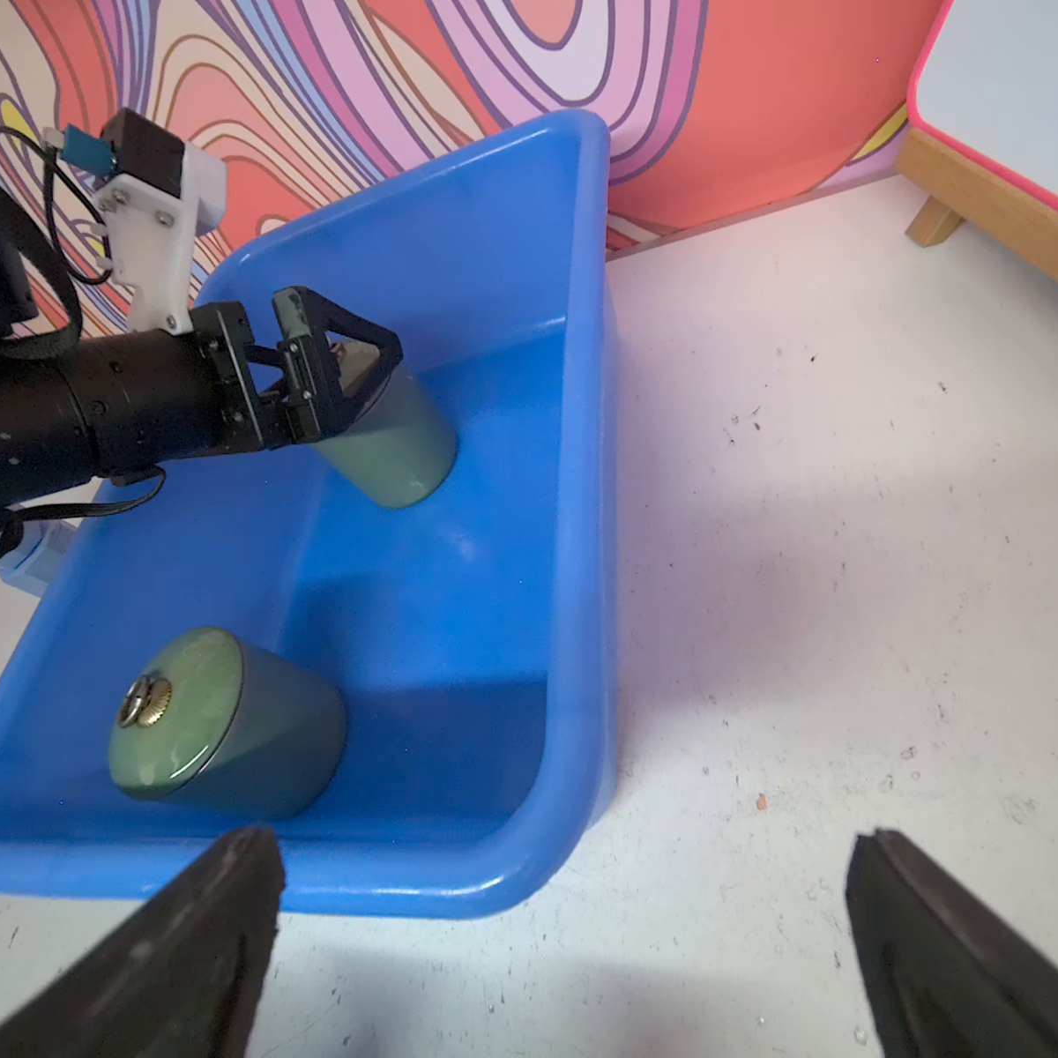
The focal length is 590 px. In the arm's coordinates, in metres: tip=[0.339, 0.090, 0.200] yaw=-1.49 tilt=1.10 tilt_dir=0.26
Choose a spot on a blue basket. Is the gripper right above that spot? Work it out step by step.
Blue basket: pixel (447, 604)
Where the gripper would land: (733, 929)
Offset right in the picture ≈ -0.153 m
Offset up in the picture ≈ 0.163 m
Picture right, in the arm's axes = (cos(yaw), sin(yaw)) = (cos(-1.49), sin(-1.49)) = (0.081, -0.997)
Picture up, in the arm's axes = (-sin(yaw), cos(yaw)) = (0.997, 0.081)
Move = offset right · picture right + offset up · picture up = -0.153 · (0.081, -0.997) + 0.163 · (0.997, 0.081) = (0.150, 0.166) m
Goal = tip + move = (0.339, 0.090) + (0.150, 0.166) = (0.489, 0.256) m
Distance to move = √(0.150² + 0.166²) = 0.224 m
Lined up (within 0.02 m)? 0.224 ≥ 0.02, so no
